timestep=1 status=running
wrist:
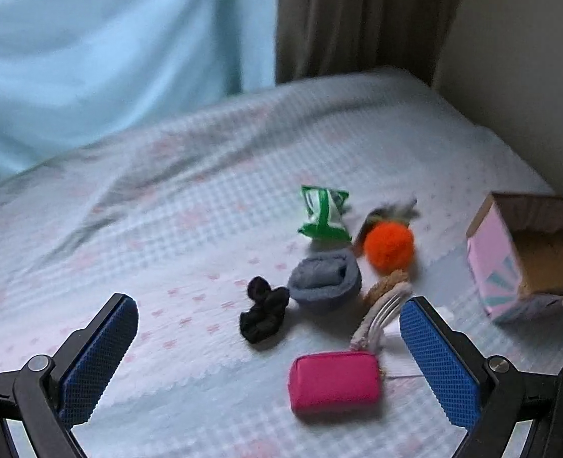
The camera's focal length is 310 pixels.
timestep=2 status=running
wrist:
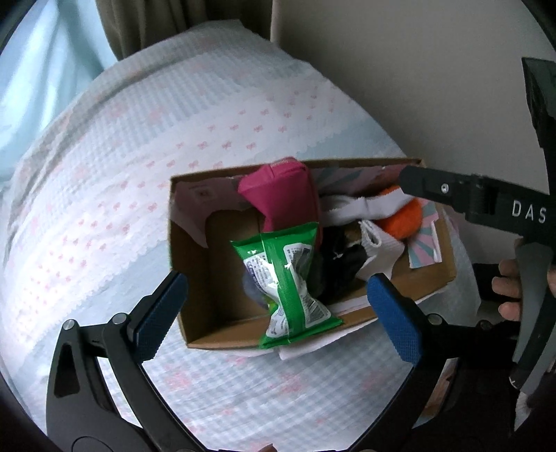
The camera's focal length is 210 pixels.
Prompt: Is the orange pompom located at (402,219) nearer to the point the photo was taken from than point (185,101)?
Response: Yes

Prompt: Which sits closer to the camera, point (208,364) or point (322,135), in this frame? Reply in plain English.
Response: I'd say point (208,364).

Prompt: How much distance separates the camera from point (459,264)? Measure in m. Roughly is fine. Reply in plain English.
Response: Around 0.27 m.

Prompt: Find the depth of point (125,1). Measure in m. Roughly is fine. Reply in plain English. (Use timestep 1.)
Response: Roughly 0.51 m.

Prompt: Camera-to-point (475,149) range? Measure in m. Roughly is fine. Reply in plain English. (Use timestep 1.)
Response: It's 0.60 m away.

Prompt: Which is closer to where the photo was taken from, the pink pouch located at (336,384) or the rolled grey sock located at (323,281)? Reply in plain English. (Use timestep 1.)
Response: That would be the pink pouch.

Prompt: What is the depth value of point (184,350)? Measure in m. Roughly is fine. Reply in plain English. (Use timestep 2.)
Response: Around 0.21 m.

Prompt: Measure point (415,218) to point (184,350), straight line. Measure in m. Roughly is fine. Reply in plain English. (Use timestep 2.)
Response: Roughly 0.34 m in a straight line.

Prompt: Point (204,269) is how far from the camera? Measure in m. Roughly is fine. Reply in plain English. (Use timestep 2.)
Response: Depth: 0.23 m.

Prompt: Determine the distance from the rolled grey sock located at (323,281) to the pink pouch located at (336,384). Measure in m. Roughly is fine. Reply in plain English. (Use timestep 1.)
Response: Roughly 0.12 m.

